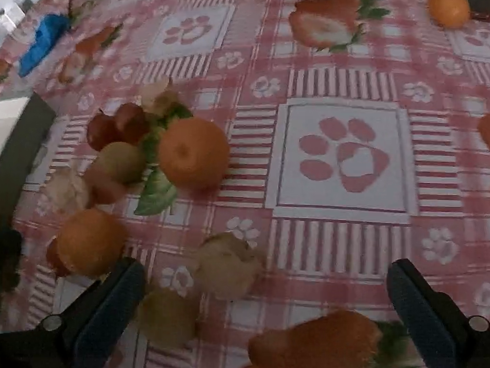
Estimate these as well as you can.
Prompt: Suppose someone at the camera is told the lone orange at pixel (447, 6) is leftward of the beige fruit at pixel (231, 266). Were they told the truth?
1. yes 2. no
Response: 2. no

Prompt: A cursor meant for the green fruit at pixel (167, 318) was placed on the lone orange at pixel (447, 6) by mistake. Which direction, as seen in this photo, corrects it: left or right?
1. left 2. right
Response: 1. left

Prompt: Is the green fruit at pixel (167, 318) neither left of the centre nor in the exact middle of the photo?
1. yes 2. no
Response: 2. no

